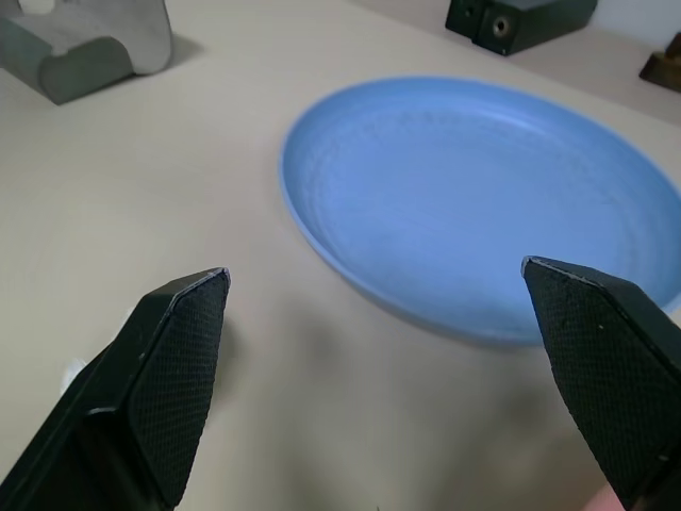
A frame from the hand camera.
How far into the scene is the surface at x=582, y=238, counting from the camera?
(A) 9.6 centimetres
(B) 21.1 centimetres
B
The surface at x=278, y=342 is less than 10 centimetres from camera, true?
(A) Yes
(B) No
B
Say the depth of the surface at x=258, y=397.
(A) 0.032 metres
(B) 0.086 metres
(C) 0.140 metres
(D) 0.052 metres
C
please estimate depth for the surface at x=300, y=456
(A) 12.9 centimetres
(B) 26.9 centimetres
A
